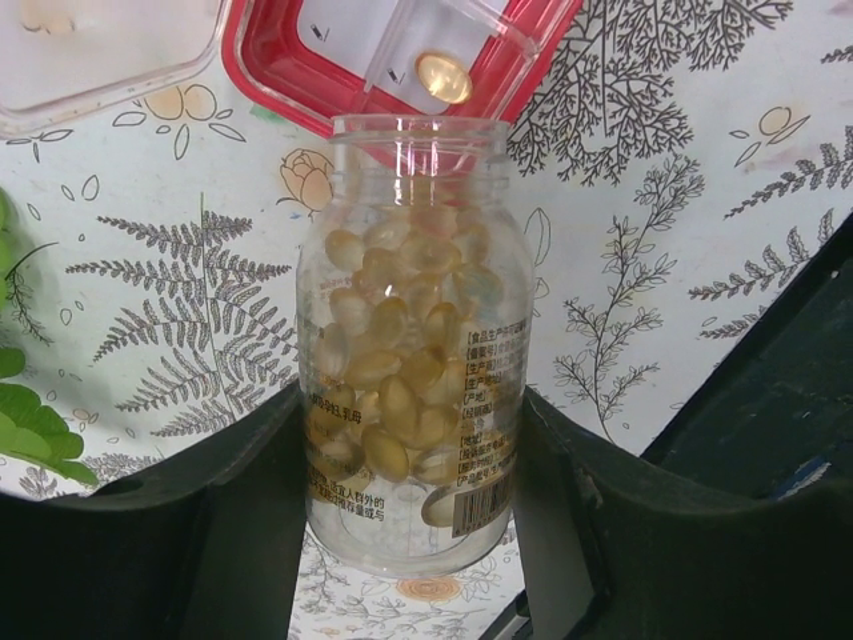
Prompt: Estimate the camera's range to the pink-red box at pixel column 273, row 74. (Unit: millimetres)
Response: It's roughly 119 mm from the lens.

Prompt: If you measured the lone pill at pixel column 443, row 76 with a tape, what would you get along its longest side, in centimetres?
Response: About 1.5 cm, I think.

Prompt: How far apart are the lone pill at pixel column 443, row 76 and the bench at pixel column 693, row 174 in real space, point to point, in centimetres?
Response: I'd say 7.5 cm.

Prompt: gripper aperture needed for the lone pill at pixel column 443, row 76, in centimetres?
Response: roughly 1.0 cm

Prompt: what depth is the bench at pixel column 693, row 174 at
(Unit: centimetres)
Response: That's 14.5 cm.

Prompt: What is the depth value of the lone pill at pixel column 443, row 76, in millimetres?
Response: 127 mm or so.

